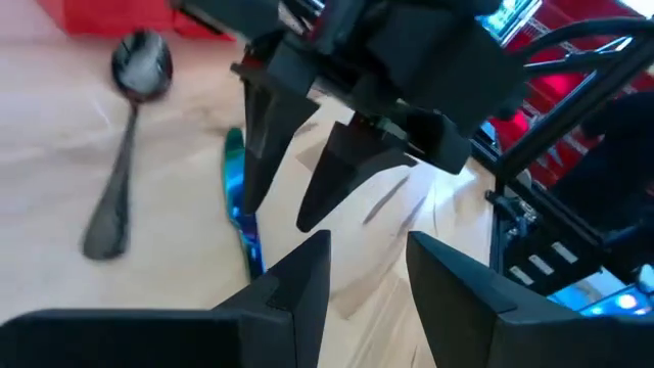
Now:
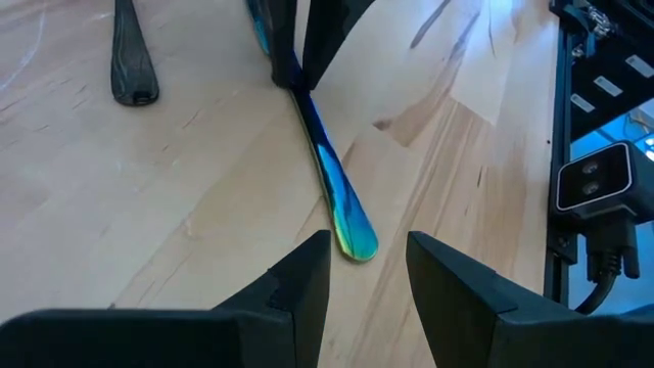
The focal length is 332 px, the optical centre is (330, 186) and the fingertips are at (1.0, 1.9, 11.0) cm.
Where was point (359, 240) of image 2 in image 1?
out of view
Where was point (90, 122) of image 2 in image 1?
[54, 271]
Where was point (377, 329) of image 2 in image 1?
out of view
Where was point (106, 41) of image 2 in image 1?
[93, 198]
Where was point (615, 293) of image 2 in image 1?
out of view
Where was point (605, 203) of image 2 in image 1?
out of view
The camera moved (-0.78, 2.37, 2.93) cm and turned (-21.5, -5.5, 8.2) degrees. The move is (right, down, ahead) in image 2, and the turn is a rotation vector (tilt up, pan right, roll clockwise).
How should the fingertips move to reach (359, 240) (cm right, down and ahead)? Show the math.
Same point in image 1: out of view, so can't triangulate
Depth by eye ≈ 16.1 cm
Right of the camera = (x − centre x) × depth ÷ focal length = (359 − 330) × 16.1 ÷ 332 = 1.4 cm
Down from the camera = (y − centre y) × depth ÷ focal length = (240 − 186) × 16.1 ÷ 332 = 2.6 cm
From the fingertips = (right, down, depth) − fingertips = (1.4, 2.6, 16.1) − (1.0, 1.9, 11.0) = (0.4, 0.7, 5.1) cm
Between the fingers? no
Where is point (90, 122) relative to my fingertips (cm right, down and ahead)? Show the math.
Same point in image 1: (54, 271)
Lens distortion: small
Corrected for the turn = (54, 271) rotated by (21.5, 5.5, -8.2) degrees = (118, 176)
Parallax in y = 176 − 122 = 54 px
Pixels from centre = 176 − 186 = -10 px
Depth = (focal length × move down − pixels from centre × move ahead) ÷ parallax = (332 × 2.37 − (-10) × 2.93) ÷ 54 = (786.84 − (-29.3)) ÷ 54 = 816.14 ÷ 54 = 15.1 cm
Right of the camera ≈ -11.1 cm
Down from the camera ≈ -3.0 cm
From the fingertips = (right, down, depth) − fingertips = (-11.1, -3.0, 15.1) − (1.0, 1.9, 11.0) = (-12.1, -4.9, 4.1) cm
Between the fingers? no
